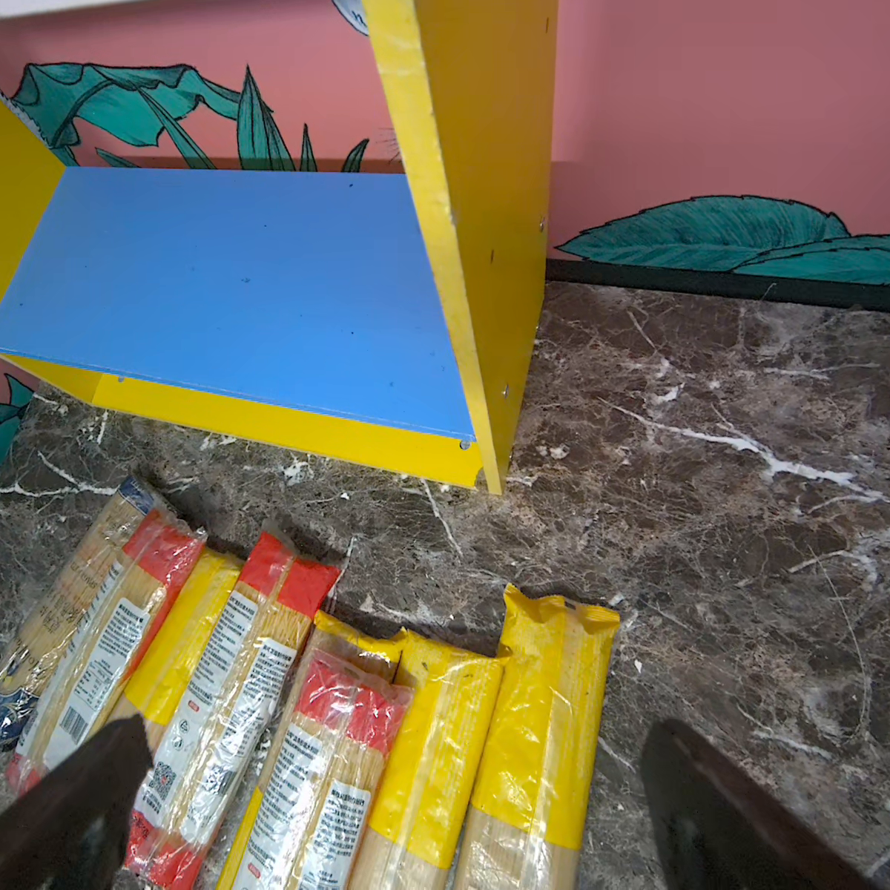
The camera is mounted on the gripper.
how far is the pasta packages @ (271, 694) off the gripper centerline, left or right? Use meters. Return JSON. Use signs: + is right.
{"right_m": -0.107}
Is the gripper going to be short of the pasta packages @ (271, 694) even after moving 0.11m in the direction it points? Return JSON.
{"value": true}
